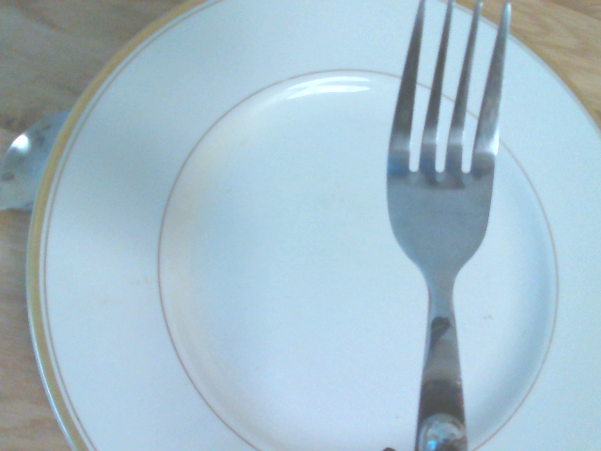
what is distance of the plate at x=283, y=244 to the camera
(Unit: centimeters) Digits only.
22.9
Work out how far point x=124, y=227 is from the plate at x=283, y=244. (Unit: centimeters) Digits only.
6.1
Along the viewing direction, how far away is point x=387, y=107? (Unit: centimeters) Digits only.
24.8
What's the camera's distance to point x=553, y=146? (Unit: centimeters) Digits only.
24.7
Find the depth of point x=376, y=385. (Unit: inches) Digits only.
8.9
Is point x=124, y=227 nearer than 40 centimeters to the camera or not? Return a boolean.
True
